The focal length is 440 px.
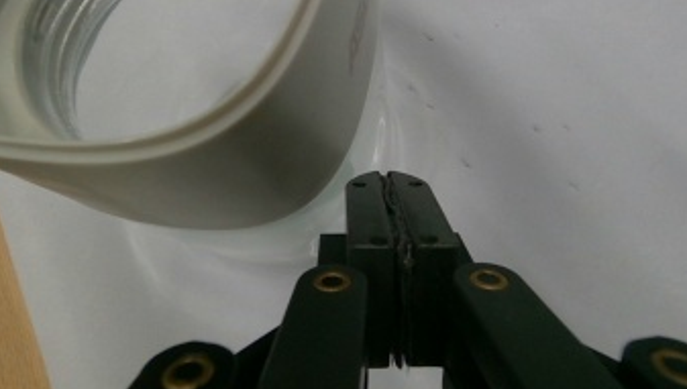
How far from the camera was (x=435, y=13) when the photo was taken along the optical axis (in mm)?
172

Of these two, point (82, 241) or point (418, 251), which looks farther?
point (82, 241)

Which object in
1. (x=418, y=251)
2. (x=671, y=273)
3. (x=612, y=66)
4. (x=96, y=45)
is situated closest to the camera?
(x=418, y=251)

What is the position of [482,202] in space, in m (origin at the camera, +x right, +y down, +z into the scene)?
(0.047, 0.003, 0.149)

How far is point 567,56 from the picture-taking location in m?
0.16

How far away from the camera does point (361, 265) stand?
0.255 feet

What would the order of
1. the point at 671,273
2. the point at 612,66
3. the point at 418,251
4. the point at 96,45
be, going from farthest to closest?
the point at 96,45, the point at 612,66, the point at 671,273, the point at 418,251

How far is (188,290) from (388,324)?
0.325 ft

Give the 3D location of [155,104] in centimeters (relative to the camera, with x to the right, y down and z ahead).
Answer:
(-7.7, -3.7, 18.0)

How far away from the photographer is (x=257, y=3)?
0.19 m

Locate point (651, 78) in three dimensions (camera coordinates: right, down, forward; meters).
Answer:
(0.108, -0.041, 0.153)

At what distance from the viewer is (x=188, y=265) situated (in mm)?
158

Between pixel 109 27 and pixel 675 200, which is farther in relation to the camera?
pixel 109 27

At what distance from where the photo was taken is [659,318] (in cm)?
13.2

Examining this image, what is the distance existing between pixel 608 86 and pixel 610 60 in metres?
0.01

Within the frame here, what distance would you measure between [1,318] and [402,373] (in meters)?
0.15

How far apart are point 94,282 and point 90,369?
0.097ft

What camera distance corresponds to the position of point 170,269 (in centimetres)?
15.9

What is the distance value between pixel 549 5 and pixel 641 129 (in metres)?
0.06

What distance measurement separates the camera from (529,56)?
0.530ft

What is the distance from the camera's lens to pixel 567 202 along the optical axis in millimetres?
145

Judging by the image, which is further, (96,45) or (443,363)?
(96,45)

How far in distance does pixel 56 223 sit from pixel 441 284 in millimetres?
160
